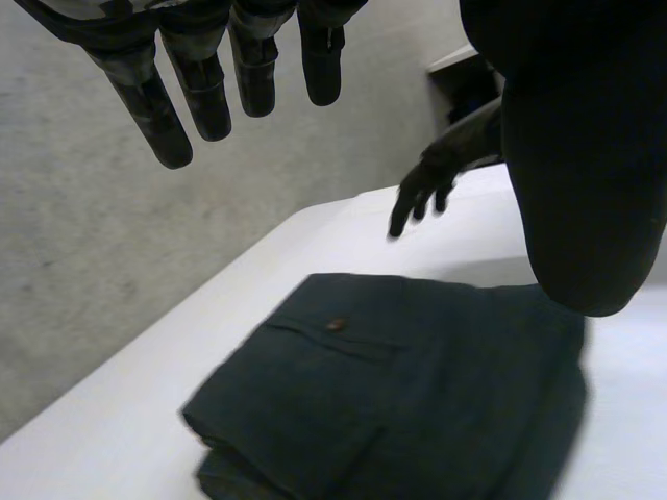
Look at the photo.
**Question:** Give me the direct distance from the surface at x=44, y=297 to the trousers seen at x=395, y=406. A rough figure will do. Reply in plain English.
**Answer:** roughly 53 centimeters

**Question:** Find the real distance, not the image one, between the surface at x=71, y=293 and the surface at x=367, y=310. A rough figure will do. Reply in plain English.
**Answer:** About 46 centimeters apart.

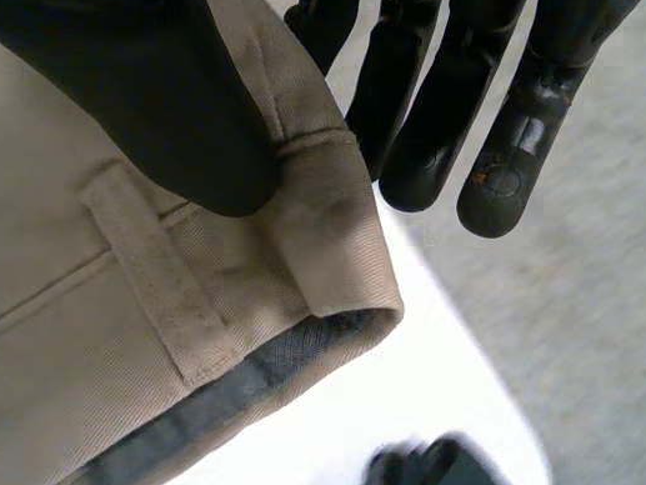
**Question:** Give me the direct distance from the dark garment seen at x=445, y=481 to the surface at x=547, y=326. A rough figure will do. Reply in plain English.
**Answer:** roughly 36 centimeters

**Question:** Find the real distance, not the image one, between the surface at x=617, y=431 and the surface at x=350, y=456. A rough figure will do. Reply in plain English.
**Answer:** About 42 centimeters apart.

